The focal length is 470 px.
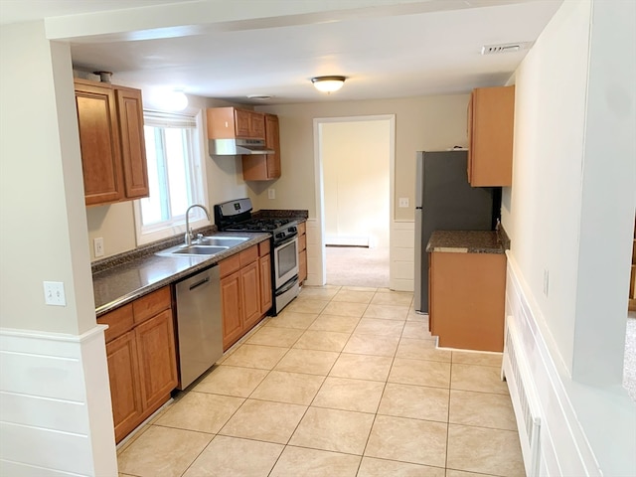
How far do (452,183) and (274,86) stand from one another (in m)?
1.89

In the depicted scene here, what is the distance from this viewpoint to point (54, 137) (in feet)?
6.62

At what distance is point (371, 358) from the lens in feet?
12.8

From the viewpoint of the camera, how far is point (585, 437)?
4.32ft

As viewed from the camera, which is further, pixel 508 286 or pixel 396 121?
pixel 396 121

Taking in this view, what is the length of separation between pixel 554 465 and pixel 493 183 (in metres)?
2.46

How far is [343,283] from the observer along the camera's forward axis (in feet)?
20.2

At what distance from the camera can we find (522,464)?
8.23 feet

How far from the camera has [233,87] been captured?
4.25 m

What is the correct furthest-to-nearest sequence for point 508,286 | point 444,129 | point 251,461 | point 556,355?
point 444,129
point 508,286
point 251,461
point 556,355

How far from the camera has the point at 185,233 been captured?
14.4 feet

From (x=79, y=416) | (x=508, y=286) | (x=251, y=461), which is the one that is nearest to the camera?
(x=79, y=416)

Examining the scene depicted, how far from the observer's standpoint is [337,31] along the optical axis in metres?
2.33

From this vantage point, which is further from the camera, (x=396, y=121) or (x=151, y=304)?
(x=396, y=121)

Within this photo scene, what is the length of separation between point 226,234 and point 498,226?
265 cm

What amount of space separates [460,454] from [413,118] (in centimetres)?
377

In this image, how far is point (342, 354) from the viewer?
13.1ft

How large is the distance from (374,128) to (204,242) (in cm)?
460

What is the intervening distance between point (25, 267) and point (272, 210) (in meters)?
4.01

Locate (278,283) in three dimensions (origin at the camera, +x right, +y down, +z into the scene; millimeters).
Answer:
(-414, 477, 5004)

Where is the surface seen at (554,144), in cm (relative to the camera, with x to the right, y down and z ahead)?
(100, -40, 201)

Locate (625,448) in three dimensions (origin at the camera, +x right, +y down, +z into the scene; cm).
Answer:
(80, 54, 123)

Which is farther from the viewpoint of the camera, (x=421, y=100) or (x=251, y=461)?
(x=421, y=100)
